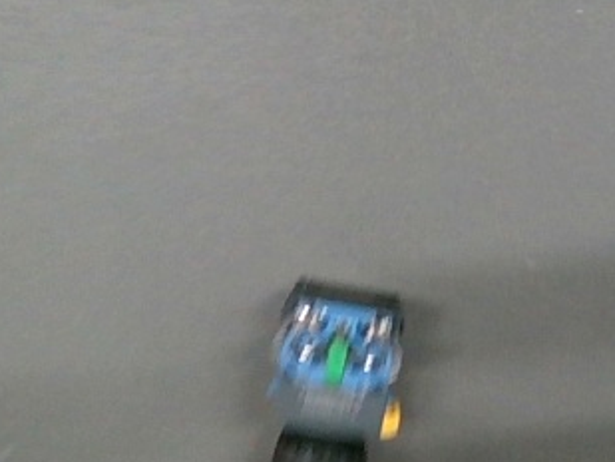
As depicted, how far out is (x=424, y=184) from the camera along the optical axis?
0.773 feet

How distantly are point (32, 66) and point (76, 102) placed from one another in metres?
0.016

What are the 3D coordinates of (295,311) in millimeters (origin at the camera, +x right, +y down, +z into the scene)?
(-3, 23, 223)

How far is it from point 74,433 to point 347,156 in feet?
0.411

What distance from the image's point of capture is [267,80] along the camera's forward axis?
9.25 inches

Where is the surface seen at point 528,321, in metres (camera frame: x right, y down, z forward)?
(0.071, 0.029, 0.239)

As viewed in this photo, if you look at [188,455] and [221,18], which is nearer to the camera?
[221,18]

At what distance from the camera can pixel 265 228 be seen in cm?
24.2

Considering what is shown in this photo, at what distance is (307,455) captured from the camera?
0.223m

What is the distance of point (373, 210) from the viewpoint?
0.782ft

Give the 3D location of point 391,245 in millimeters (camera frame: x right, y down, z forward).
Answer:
(26, 5, 240)

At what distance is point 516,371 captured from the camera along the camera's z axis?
9.54 inches

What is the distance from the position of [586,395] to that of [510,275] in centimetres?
4.8

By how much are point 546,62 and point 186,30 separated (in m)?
0.107

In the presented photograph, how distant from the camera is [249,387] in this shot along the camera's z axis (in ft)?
0.823

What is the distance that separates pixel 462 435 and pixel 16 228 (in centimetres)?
15.4

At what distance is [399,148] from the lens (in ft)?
0.771

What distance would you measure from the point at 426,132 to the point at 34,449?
0.161 meters

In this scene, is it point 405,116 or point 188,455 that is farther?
point 188,455

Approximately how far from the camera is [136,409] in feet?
0.836
